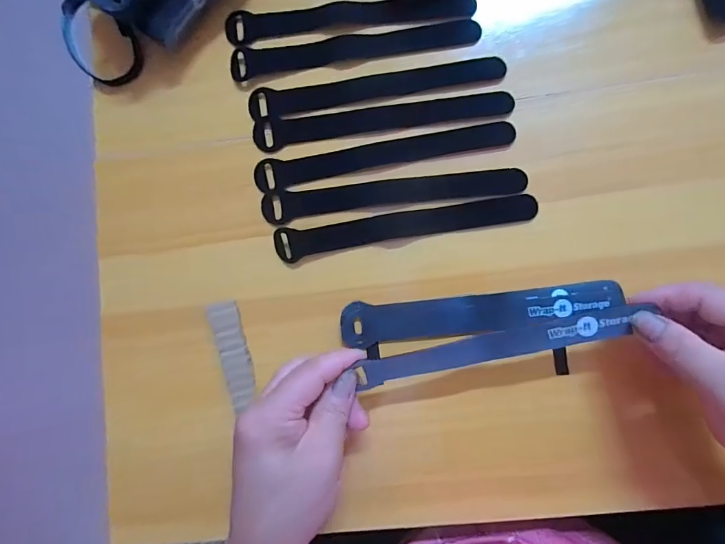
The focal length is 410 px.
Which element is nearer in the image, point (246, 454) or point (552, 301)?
point (246, 454)

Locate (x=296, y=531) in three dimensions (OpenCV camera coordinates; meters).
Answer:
(-0.033, 0.134, 0.229)

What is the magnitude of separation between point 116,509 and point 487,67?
437 mm

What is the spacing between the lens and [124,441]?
35.1 cm

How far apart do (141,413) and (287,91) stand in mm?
286

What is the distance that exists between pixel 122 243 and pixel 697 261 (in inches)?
26.59

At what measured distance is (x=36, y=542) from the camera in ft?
4.100

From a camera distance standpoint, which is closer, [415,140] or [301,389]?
[301,389]

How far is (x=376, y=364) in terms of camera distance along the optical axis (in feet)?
1.011

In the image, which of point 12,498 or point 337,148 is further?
point 12,498

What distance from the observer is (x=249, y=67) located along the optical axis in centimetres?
32.5

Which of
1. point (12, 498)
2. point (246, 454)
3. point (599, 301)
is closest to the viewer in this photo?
point (246, 454)

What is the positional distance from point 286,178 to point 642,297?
0.260 meters

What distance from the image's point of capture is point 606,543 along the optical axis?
31.8 centimetres

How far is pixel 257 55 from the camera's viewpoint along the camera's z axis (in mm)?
325

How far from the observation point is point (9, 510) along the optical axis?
119.3 cm

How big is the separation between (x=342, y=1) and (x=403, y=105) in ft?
0.319

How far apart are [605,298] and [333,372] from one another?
194mm

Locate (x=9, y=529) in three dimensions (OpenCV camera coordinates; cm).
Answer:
(-89.3, 65.1, 120.1)

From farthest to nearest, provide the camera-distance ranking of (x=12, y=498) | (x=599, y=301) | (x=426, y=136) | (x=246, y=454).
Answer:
1. (x=12, y=498)
2. (x=426, y=136)
3. (x=599, y=301)
4. (x=246, y=454)

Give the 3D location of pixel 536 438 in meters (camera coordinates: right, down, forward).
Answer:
(0.148, 0.139, 0.343)

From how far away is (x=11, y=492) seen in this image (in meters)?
1.189

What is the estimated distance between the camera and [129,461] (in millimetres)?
353
